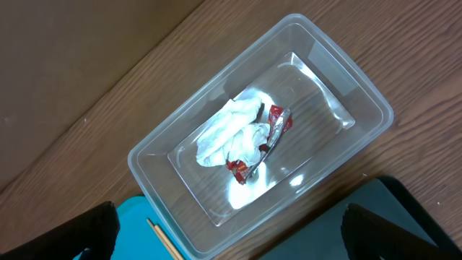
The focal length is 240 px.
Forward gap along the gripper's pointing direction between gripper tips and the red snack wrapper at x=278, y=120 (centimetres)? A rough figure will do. 27 cm or so.
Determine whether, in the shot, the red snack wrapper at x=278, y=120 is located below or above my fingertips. In the shot, the red snack wrapper at x=278, y=120 is above the fingertips.
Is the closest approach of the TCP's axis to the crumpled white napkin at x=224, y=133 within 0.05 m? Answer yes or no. No
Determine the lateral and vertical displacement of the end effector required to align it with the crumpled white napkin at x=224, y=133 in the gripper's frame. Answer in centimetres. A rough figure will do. To center the crumpled white napkin at x=224, y=133 on the tool axis, the gripper moves 1 cm to the left and 9 cm down.
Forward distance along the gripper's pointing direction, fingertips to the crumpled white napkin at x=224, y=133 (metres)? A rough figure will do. 0.27 m from the fingertips.
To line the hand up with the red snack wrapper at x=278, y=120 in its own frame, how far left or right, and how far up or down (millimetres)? The alignment correction needed for the red snack wrapper at x=278, y=120 in the gripper's frame is 75 mm to the right and 70 mm down.
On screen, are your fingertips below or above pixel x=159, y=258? In the frame, the fingertips are above pixel x=159, y=258.
